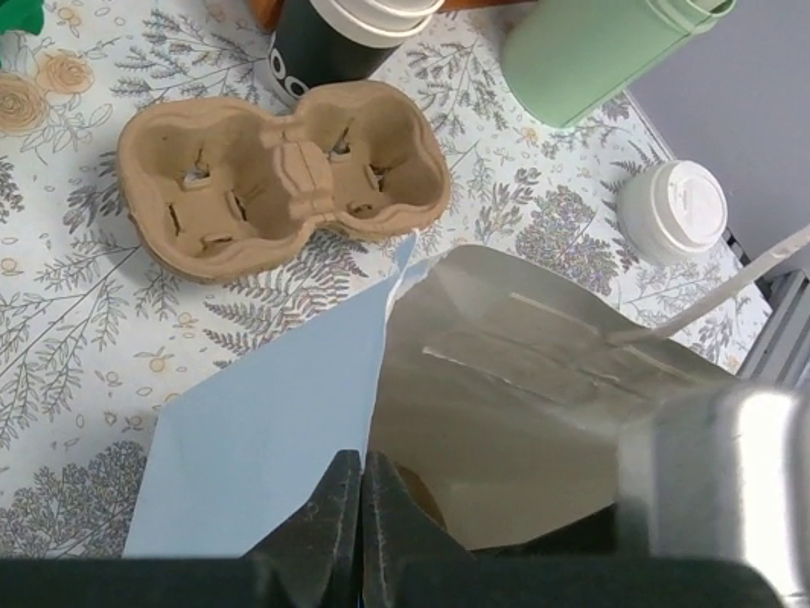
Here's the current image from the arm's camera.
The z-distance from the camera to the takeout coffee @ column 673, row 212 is 576 mm.
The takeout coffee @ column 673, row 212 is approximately 99 mm in width.
